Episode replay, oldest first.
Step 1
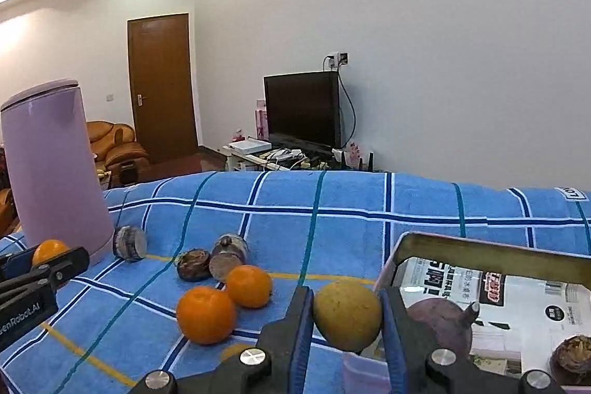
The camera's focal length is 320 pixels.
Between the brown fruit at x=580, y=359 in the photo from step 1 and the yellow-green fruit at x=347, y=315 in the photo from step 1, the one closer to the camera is the yellow-green fruit.
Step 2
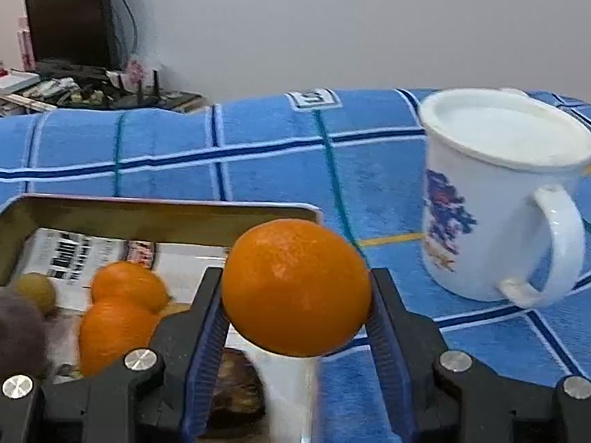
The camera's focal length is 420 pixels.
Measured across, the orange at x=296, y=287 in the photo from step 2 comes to four centimetres.
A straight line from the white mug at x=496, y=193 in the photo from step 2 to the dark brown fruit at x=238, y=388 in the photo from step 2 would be fourteen centimetres long.
